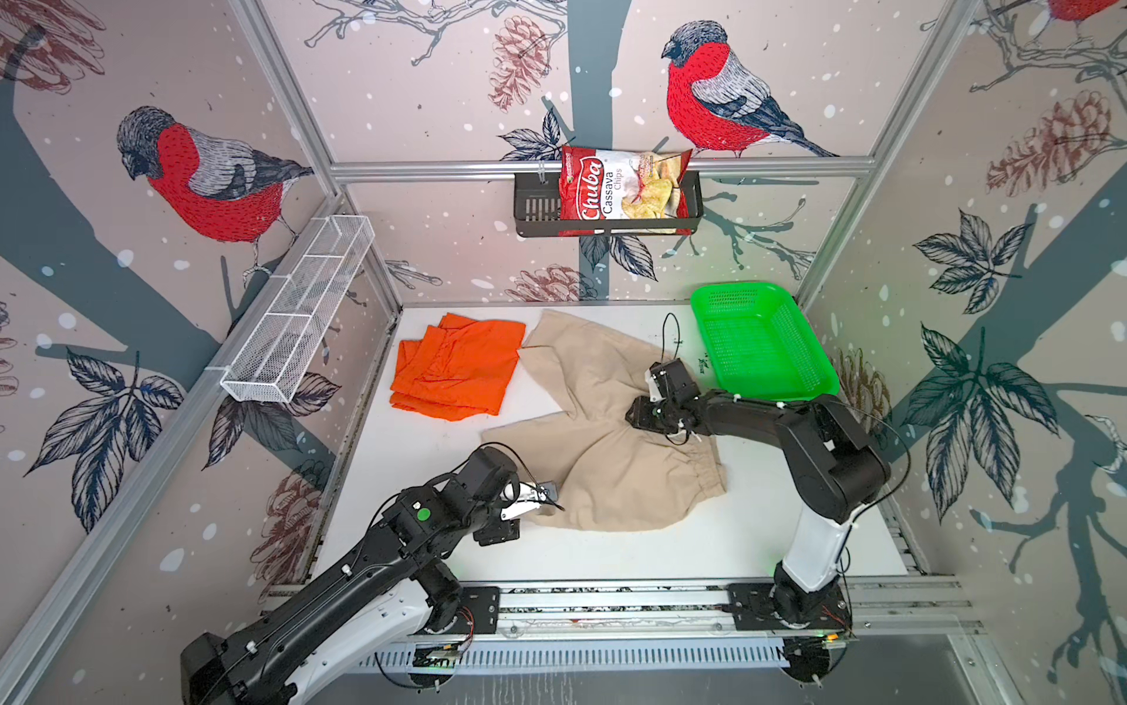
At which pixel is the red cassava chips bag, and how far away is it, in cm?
(603, 192), 89.6 cm
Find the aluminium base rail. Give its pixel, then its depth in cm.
(879, 604), 76.4 cm
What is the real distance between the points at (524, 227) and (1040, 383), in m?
0.909
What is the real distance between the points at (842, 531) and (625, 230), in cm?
64.6
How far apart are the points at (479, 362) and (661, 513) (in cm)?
56.0
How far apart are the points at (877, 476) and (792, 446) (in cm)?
10.8
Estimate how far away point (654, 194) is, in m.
0.888
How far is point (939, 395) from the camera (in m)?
0.796
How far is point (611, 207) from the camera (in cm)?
89.5
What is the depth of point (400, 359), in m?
1.073
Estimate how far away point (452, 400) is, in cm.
99.1
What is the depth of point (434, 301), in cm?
126.6
